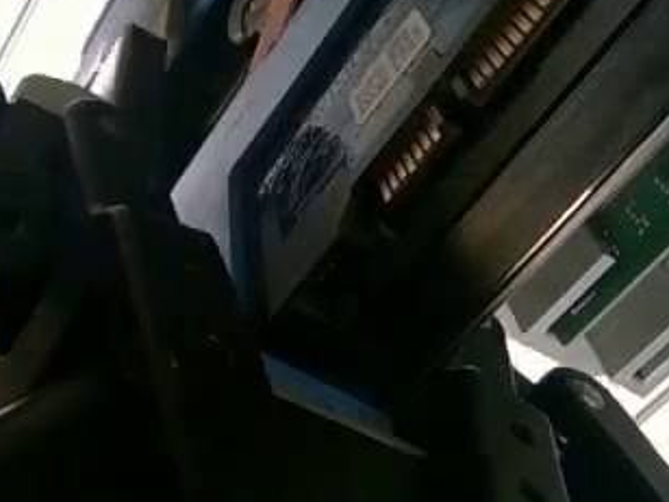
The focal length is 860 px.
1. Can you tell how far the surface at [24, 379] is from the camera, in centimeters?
9.5 cm
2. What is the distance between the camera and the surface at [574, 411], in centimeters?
12.1 cm
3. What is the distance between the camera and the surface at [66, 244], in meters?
0.100 m
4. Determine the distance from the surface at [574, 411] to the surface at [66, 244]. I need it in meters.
0.070 m
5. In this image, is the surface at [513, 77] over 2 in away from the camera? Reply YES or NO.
YES
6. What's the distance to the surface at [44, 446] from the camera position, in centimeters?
7.4 cm
